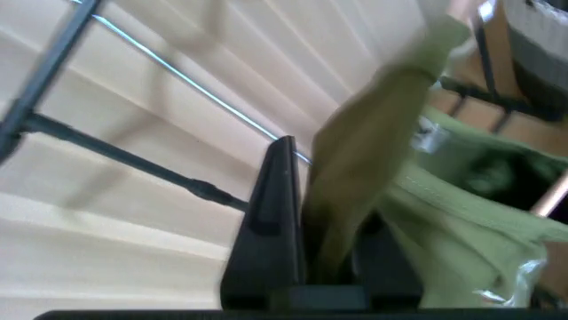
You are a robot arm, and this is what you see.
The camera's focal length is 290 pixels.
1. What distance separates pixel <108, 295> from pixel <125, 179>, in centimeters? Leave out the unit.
39.9
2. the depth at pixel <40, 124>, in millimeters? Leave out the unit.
372
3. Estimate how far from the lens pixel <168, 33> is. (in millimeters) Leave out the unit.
604
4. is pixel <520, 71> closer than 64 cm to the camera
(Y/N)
N.
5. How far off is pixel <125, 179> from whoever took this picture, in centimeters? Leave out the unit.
73.6
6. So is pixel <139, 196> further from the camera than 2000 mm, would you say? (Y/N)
N.
